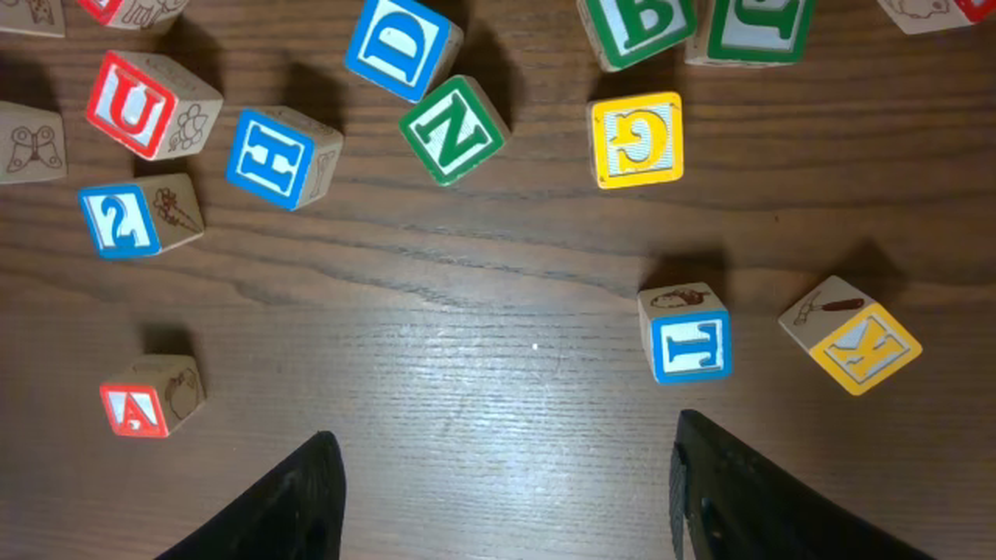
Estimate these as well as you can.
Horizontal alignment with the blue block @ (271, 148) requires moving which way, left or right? left
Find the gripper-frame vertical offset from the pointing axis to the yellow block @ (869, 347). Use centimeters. 3.3 cm down
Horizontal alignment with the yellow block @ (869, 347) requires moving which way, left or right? right
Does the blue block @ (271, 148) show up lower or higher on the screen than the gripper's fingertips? higher
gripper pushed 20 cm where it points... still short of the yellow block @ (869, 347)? no
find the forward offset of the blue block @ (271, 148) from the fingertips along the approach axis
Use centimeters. approximately 11.9 cm
